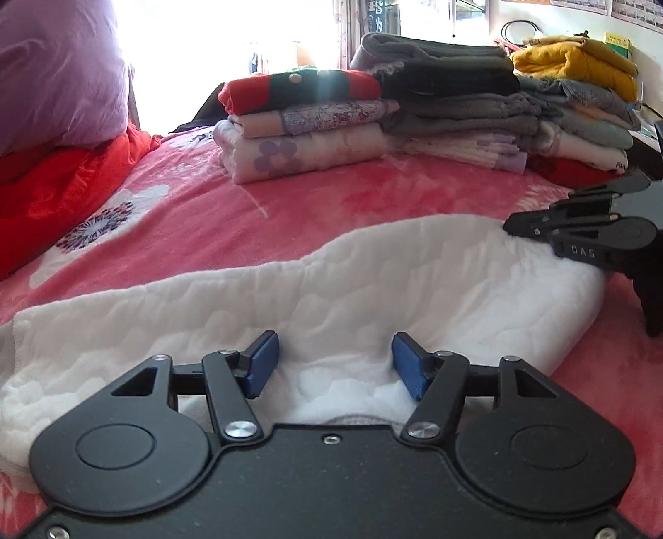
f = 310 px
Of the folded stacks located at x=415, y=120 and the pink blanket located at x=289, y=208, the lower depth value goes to the pink blanket.
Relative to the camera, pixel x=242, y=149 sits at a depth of 32.4 centimeters.
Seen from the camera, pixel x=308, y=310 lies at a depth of 16.0 centimeters.
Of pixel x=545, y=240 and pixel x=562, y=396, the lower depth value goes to pixel x=562, y=396.
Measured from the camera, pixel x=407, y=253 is 18.7 centimeters away.
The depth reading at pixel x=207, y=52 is 236.8 centimeters.
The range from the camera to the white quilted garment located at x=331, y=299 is 16.4 centimeters.
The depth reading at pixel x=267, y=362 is 12.0 centimeters.
